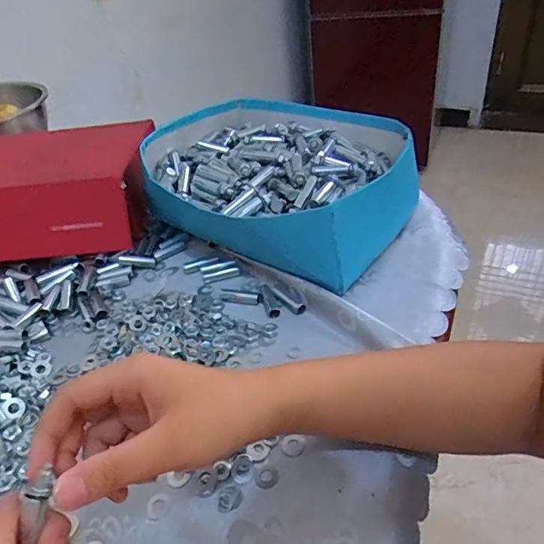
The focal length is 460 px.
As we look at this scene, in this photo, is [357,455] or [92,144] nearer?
[357,455]

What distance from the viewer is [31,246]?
1.641 feet

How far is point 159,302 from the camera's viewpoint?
1.498 ft

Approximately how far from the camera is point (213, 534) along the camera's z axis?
0.29 m

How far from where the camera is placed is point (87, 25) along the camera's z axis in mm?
1178

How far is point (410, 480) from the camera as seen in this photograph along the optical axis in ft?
1.02

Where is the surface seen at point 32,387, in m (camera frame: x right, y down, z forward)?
(-0.203, 0.098, 0.388)

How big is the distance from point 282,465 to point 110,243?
31.1cm

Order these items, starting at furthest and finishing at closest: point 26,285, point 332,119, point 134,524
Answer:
point 332,119
point 26,285
point 134,524

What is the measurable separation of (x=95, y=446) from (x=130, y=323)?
0.18 metres

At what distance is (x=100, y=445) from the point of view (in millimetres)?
259

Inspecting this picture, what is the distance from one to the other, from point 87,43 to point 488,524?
150.8 cm

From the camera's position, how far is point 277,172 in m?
0.50

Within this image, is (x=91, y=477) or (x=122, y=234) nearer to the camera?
(x=91, y=477)

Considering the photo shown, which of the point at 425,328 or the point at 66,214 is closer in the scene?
the point at 425,328

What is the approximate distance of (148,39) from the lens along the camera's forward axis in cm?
123.5

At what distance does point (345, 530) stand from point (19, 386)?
0.940 feet

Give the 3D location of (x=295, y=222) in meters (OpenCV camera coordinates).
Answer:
(0.021, -0.043, 0.399)

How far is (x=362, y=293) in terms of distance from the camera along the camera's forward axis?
44.4 centimetres

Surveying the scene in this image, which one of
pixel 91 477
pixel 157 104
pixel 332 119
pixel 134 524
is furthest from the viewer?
pixel 157 104

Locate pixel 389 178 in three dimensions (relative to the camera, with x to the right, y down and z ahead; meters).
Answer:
(0.110, -0.088, 0.430)

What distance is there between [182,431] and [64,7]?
129.2cm

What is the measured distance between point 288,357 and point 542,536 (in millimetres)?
926
